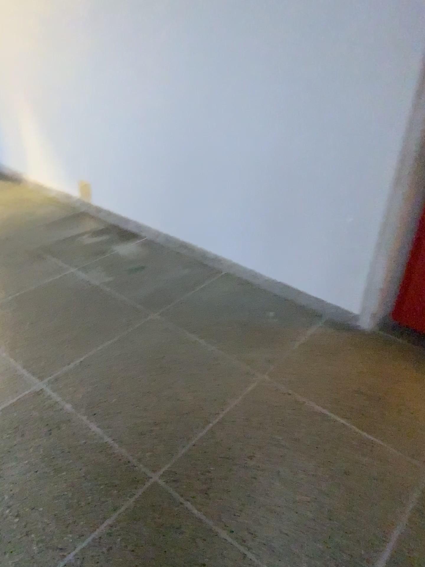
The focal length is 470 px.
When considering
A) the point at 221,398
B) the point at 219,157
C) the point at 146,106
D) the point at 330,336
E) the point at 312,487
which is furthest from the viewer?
the point at 146,106

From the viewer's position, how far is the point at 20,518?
1.49m

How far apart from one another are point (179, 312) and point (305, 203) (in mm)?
862

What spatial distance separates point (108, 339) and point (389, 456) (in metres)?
1.33

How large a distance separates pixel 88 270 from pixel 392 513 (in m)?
2.03

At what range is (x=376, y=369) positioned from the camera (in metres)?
2.17

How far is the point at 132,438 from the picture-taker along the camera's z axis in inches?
69.7

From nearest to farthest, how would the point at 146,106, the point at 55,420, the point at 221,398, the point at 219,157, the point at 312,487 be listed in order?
the point at 312,487
the point at 55,420
the point at 221,398
the point at 219,157
the point at 146,106

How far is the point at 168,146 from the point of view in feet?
9.26

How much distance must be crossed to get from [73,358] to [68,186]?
6.24ft

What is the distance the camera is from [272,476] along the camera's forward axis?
1659 mm

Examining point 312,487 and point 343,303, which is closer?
point 312,487

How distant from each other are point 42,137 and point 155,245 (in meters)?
1.35

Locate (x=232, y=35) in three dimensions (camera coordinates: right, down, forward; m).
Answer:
(0.10, -1.18, 2.28)

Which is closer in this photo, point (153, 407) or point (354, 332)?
point (153, 407)

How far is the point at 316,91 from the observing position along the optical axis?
2111 mm

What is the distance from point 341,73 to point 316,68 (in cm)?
12

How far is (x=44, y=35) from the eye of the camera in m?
3.16

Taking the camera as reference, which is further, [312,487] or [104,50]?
[104,50]

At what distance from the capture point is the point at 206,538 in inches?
57.4

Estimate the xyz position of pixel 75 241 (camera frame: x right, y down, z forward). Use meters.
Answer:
(-0.92, -0.24, 3.15)

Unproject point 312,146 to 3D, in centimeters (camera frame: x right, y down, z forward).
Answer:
(48, -62, 223)

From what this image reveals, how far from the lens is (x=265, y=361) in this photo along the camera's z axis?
2.19 m
